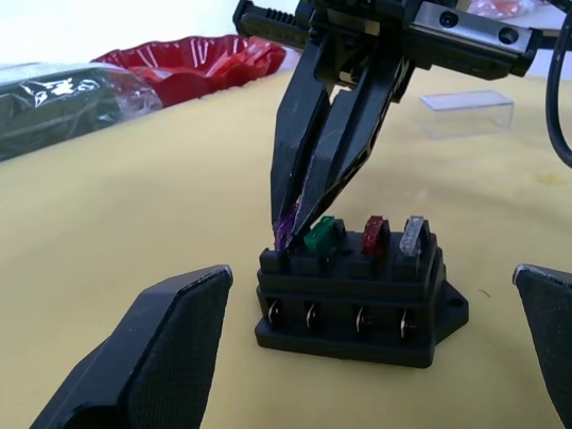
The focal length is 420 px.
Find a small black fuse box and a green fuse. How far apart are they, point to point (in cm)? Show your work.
Small black fuse box: at (367, 296), depth ≈ 14.7 cm
Green fuse: at (323, 238), depth ≈ 15.4 cm
Difference across the image ≈ 2.6 cm
Depth difference = 15.4 - 14.7 = 0.7 cm
Straight-line distance = √(difference across the image² + depth difference²) = √(2.6² + 0.7²) = 2.7 cm
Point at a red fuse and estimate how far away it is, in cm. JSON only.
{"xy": [377, 230], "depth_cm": 15.3}
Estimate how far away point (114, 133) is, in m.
0.409
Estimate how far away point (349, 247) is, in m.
0.160
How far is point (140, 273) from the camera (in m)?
0.203
